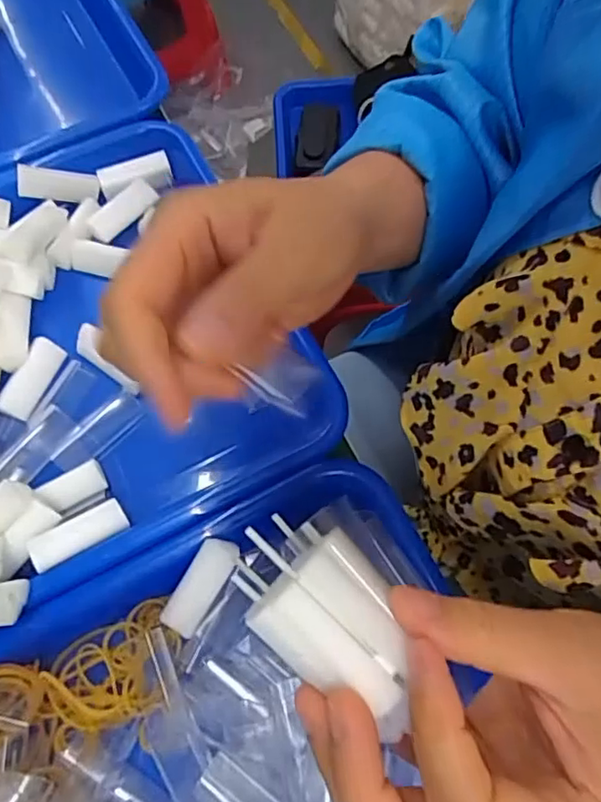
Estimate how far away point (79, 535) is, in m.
0.277
